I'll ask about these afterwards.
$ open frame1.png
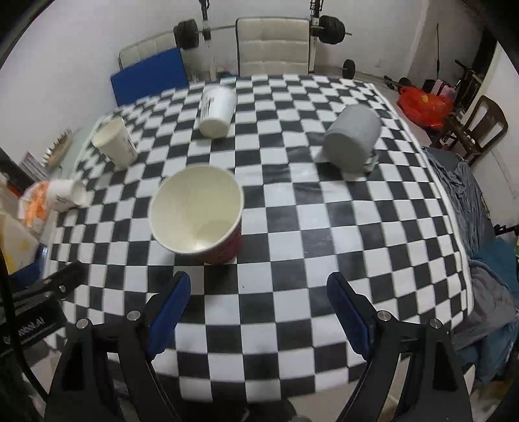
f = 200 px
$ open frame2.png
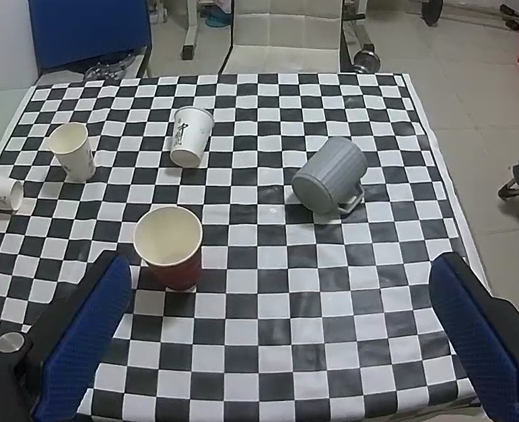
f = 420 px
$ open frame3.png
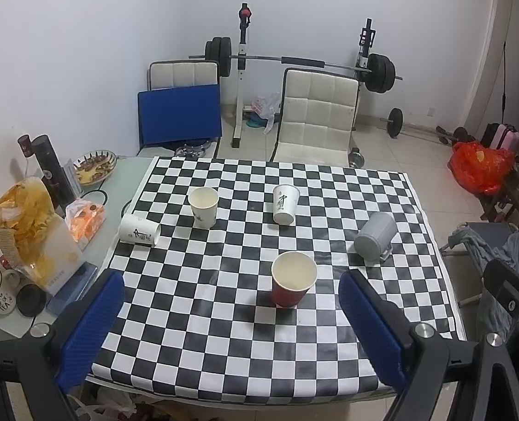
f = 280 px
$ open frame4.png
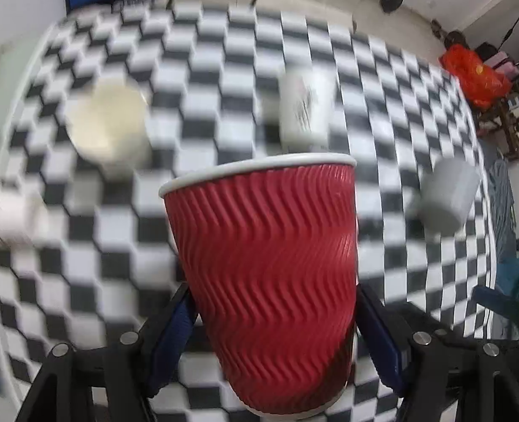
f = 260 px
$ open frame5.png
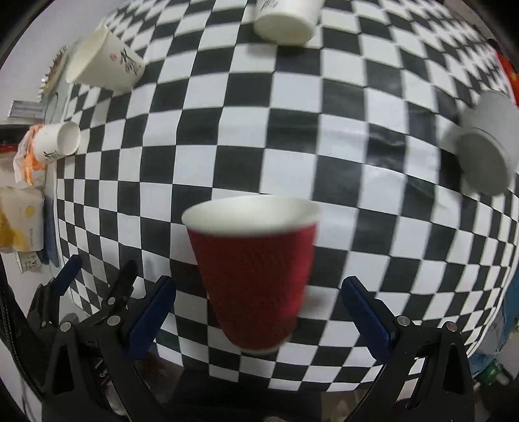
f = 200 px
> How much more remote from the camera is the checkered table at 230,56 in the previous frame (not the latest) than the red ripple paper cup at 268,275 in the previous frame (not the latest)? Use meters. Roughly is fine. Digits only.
0.23
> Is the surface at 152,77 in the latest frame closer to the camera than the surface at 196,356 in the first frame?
Yes
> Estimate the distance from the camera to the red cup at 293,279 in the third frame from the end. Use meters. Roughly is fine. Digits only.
0.52
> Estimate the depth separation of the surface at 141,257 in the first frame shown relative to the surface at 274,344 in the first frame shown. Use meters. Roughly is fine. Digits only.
0.05
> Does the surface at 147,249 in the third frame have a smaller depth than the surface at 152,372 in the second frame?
No
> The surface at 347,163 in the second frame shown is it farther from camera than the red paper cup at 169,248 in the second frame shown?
Yes
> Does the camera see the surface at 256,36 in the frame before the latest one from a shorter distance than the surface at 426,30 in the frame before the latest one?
Yes
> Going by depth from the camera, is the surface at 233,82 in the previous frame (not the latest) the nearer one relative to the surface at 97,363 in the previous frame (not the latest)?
No
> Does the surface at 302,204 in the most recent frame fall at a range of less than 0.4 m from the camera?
Yes
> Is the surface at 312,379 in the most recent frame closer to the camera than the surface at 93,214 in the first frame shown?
Yes
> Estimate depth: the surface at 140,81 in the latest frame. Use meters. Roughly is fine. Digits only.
0.17
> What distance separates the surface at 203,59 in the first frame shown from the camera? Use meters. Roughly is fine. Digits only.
1.58
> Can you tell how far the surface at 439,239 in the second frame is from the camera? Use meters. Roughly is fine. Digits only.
0.62
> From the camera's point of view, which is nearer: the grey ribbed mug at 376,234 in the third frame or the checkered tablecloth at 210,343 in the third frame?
checkered tablecloth
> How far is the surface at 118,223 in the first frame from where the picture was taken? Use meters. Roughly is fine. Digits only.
0.28
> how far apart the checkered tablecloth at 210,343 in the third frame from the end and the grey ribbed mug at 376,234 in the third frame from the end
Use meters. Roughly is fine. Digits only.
0.44
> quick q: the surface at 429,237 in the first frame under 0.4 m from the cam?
Yes
